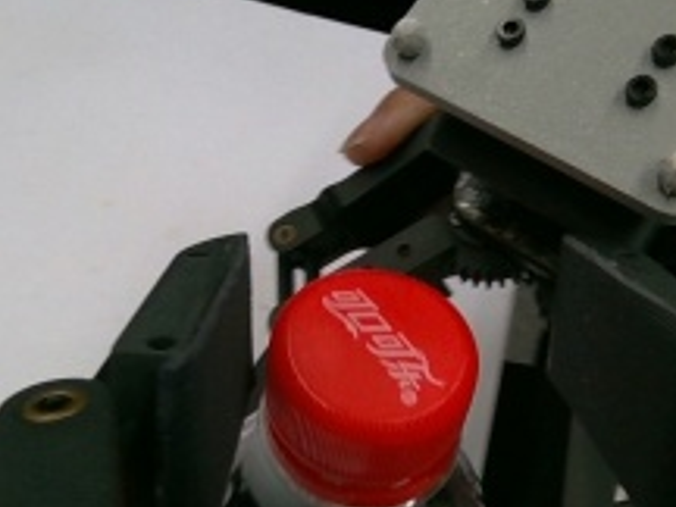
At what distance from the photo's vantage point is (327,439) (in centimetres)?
9.2

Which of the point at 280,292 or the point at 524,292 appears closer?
the point at 280,292

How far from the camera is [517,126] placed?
10.1 cm

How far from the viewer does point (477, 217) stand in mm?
154

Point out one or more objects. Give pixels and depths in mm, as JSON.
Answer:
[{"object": "red ribbed screw cap", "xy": [370, 386], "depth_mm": 93}]

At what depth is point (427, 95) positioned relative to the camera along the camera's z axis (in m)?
0.109

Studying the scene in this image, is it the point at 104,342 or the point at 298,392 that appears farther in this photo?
the point at 104,342

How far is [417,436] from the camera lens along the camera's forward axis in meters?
0.091

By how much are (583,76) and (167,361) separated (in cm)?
7.1

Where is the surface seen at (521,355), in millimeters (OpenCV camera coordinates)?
(94, 52, 342)

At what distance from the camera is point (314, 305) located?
101 millimetres

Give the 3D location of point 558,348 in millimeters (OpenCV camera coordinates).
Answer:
(36, 15, 108)

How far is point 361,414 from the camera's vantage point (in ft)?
0.296

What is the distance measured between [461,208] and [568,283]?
50mm

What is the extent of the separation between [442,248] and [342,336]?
0.069m

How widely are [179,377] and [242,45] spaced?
0.456m

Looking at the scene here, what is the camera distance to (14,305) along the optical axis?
32.9 centimetres

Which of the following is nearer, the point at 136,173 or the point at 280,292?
the point at 280,292
